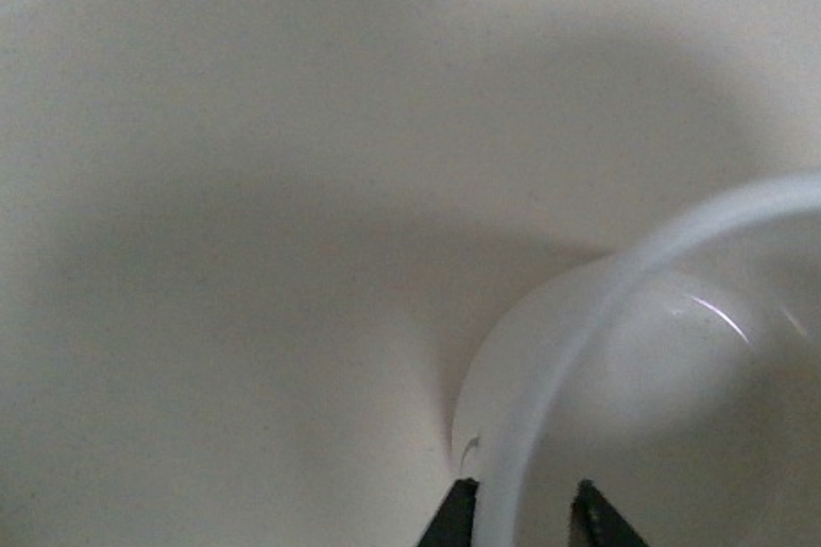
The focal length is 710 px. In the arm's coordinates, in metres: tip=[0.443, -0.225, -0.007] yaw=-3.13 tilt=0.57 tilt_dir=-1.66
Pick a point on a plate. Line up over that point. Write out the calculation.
Plate: at (184, 256)
Spot straight below the gripper: (507, 484)
Gap right in the picture ≈ -0.064 m
Gap up in the picture ≈ 0.040 m
Picture right, in the arm's axes = (cos(yaw), sin(yaw)) = (cos(-3.13), sin(-3.13)) = (-1.000, -0.012)
Picture up, in the arm's axes = (-sin(yaw), cos(yaw)) = (0.012, -1.000)
Move = gap right * picture right + gap up * picture up = -0.064 * (-1.000, -0.012) + 0.040 * (0.012, -1.000) = (0.064, -0.039) m
New position = tip + move = (0.443, -0.225) + (0.064, -0.039) = (0.507, -0.264) m
Length of the move = sqrt(0.064^2 + (-0.039)^2) = 0.075 m
Already lined up (within 0.02 m)? 0.075 >= 0.02, so no
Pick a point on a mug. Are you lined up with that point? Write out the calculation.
Mug: at (730, 434)
Spot straight below the gripper: (507, 484)
Gap right in the picture ≈ 0.063 m
Gap up in the picture ≈ 0.002 m
Picture right, in the arm's axes = (cos(yaw), sin(yaw)) = (cos(-3.13), sin(-3.13)) = (-1.000, -0.012)
Picture up, in the arm's axes = (-sin(yaw), cos(yaw)) = (0.012, -1.000)
Move = gap right * picture right + gap up * picture up = 0.063 * (-1.000, -0.012) + 0.002 * (0.012, -1.000) = (-0.063, -0.003) m
New position = tip + move = (0.443, -0.225) + (-0.063, -0.003) = (0.380, -0.228) m
Length of the move = sqrt((-0.063)^2 + (-0.003)^2) = 0.063 m
Lined up (within 0.02 m)? 0.063 >= 0.02, so no
